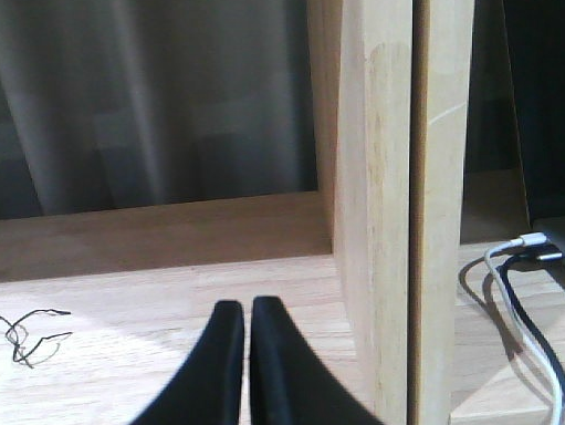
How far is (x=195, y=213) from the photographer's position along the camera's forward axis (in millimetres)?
551

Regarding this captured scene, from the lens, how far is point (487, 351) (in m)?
0.35

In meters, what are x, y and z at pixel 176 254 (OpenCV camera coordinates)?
(-0.094, 0.037, 0.481)

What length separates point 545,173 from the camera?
1.493 ft

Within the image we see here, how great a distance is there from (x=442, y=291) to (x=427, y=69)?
0.352ft

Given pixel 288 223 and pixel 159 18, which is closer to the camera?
pixel 288 223

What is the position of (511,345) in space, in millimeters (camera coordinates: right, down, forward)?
(140, 82, 351)

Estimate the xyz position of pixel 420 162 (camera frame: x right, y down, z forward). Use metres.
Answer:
(0.059, -0.022, 0.240)

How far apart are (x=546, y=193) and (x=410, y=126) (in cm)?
27.0

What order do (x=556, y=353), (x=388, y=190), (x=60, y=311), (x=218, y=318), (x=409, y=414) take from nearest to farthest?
(x=218, y=318), (x=388, y=190), (x=409, y=414), (x=556, y=353), (x=60, y=311)

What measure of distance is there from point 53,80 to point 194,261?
0.910 feet

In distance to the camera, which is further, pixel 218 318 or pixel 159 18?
pixel 159 18

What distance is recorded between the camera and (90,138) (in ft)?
2.02

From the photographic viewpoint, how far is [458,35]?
216 mm

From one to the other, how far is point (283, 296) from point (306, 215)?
0.435ft

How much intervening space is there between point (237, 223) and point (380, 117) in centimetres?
31.6

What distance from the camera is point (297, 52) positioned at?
576 mm

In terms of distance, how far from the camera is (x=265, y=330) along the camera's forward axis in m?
0.10

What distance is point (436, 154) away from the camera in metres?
0.24

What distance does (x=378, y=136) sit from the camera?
8.99 inches

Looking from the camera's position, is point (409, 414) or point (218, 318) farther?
point (409, 414)

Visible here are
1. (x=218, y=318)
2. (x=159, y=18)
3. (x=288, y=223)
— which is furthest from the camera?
(x=159, y=18)

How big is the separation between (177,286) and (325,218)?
15.1 cm
